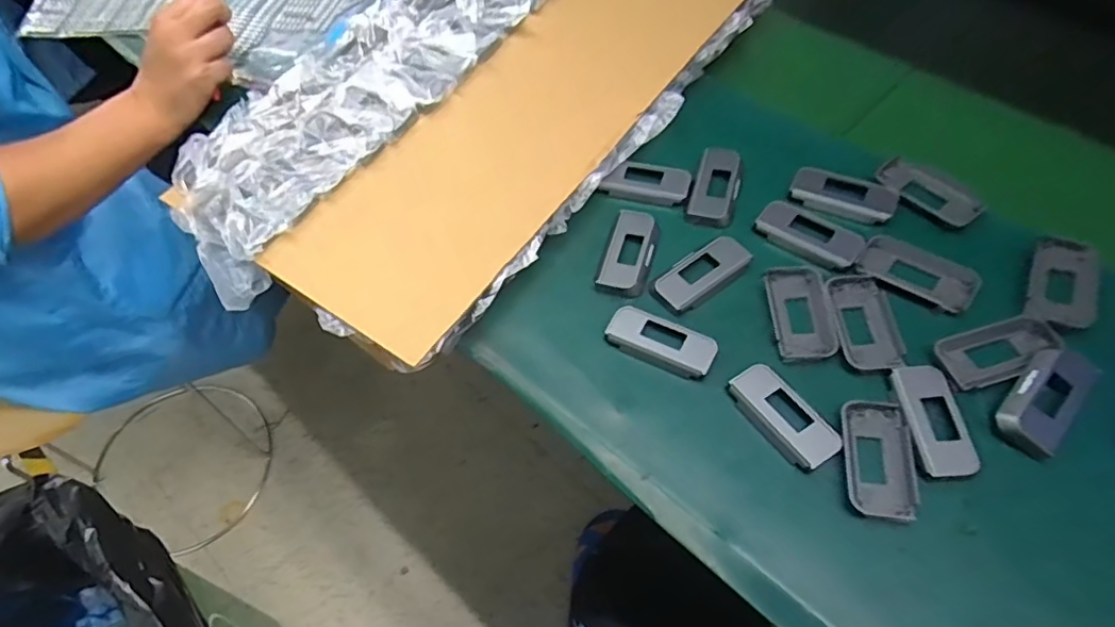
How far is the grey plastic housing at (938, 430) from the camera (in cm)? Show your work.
Opposite edges: (911, 366), (956, 479)
True size: about 7.8 cm
Size in pixels = sqrt((956 - 911)^2 + (479 - 366)^2) = 122 px
Focal length: about 600 px
Distance = focal length * true size / size in pixels = 600 * 7.8 / 122 = 38.4 cm
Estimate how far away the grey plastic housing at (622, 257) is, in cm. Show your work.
Opposite edges: (641, 211), (615, 292)
True size: about 6.6 cm
Size in pixels = sqrt((641 - 615)^2 + (292 - 211)^2) = 85 px
Distance = focal length * true size / size in pixels = 600 * 6.6 / 85 = 46.6 cm
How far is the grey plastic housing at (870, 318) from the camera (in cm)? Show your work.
Opposite edges: (854, 275), (878, 371)
True size: about 6.9 cm
Size in pixels = sqrt((878 - 854)^2 + (371 - 275)^2) = 99 px
Distance = focal length * true size / size in pixels = 600 * 6.9 / 99 = 41.8 cm
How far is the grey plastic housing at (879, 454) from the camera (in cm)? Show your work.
Opposite edges: (875, 402), (884, 520)
True size: about 7.3 cm
Size in pixels = sqrt((884 - 875)^2 + (520 - 402)^2) = 118 px
Distance = focal length * true size / size in pixels = 600 * 7.3 / 118 = 37.1 cm
